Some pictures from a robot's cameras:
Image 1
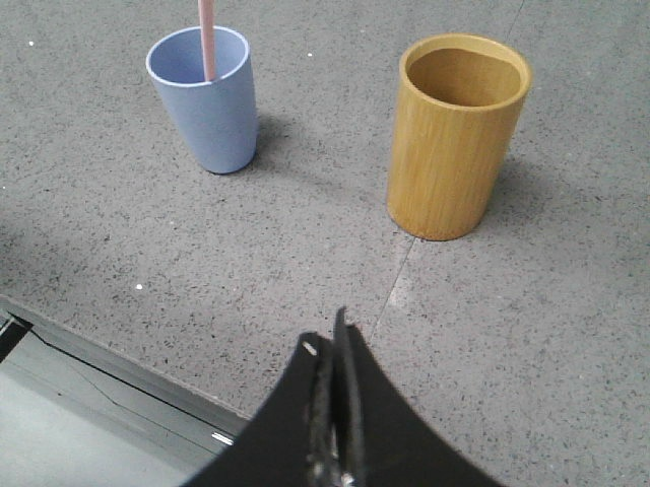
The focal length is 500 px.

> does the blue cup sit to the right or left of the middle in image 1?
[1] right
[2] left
2
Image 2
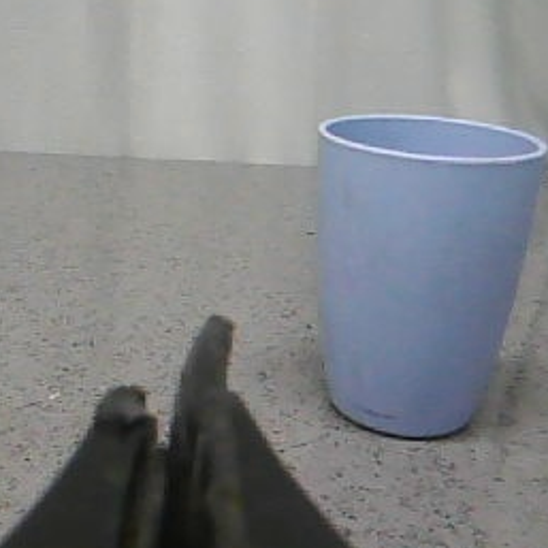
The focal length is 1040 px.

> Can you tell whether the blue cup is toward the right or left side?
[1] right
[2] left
1
